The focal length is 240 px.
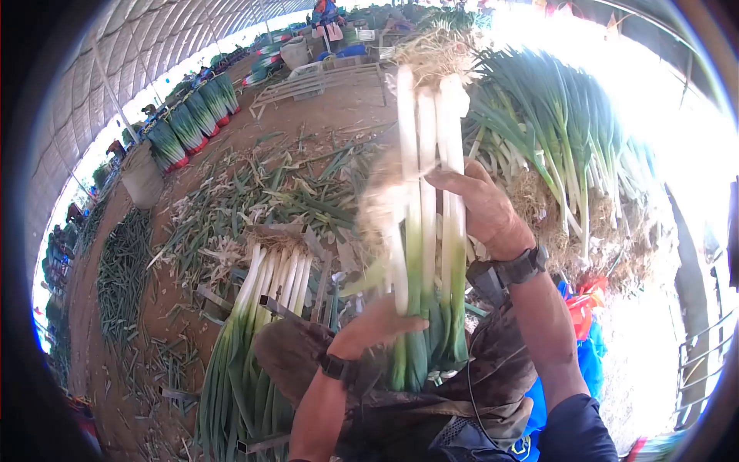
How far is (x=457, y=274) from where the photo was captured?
33.0 cm

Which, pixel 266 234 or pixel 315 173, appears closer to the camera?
pixel 266 234

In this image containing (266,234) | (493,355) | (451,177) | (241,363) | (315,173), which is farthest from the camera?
(315,173)

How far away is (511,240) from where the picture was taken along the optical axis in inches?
9.94

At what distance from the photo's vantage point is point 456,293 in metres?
0.34

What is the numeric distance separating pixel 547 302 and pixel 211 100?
129.49 inches

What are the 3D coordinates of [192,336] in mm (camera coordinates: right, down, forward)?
(-1032, 543, 855)

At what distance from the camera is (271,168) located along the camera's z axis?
148.7cm

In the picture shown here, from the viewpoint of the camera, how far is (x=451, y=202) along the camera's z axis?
278 millimetres

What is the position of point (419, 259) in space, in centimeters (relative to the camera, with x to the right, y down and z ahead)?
(4.7, 3.5, 33.0)

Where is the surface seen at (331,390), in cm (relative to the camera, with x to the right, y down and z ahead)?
(-8.5, 24.3, 30.5)

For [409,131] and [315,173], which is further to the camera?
[315,173]

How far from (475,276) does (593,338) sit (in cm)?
93.9

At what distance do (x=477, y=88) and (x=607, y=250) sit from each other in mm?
938

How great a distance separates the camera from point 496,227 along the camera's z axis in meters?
0.26

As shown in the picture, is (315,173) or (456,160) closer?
(456,160)

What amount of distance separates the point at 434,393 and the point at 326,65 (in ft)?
11.39

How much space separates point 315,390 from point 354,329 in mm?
124

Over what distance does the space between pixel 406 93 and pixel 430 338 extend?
40.2 centimetres

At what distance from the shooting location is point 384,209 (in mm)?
233

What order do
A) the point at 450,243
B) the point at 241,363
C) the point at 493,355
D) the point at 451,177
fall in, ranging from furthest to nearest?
the point at 241,363 > the point at 493,355 > the point at 450,243 > the point at 451,177

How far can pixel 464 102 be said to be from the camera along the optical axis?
0.23 m

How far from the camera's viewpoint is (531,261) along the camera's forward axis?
0.829 ft
